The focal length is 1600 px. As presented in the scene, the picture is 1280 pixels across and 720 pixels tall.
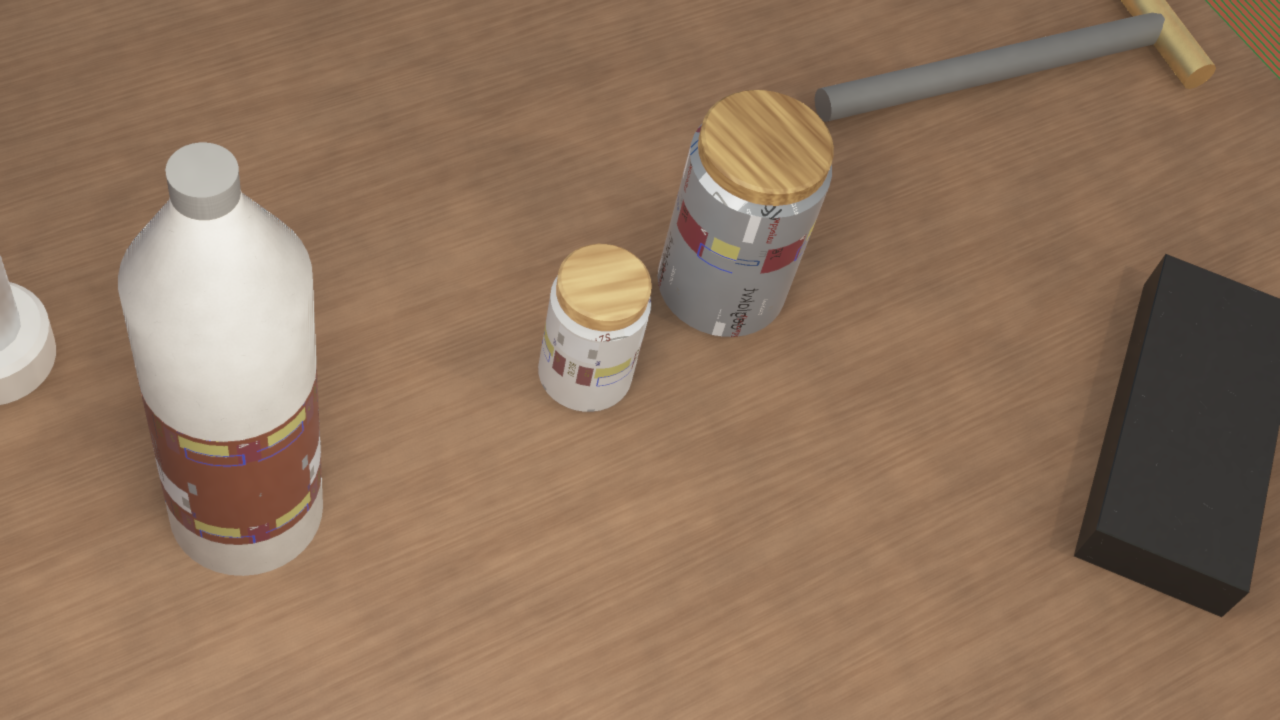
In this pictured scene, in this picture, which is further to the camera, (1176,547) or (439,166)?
(439,166)

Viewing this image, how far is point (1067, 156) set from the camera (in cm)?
118.6

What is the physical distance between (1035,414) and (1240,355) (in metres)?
0.142

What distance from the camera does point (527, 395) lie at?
3.304ft

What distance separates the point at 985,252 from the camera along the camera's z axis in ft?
3.690

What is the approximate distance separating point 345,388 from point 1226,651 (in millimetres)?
566

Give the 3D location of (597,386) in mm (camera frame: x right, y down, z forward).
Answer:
(-26, 16, 975)

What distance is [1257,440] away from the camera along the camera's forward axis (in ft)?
3.354

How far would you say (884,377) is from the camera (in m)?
1.054

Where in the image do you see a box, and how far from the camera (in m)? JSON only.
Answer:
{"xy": [1189, 440], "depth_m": 1.015}

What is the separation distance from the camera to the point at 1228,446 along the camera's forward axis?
1016mm

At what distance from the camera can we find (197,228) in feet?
2.259

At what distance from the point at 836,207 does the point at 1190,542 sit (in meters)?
0.332

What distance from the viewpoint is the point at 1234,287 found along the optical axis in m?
1.089

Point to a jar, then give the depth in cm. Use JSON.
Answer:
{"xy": [744, 212], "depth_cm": 94.0}

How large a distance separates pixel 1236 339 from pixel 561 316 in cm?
46.2

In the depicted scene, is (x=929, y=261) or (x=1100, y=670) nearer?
(x=1100, y=670)

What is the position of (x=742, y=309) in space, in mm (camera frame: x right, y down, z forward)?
(65, -32, 1021)

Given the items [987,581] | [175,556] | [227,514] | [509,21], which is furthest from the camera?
[509,21]
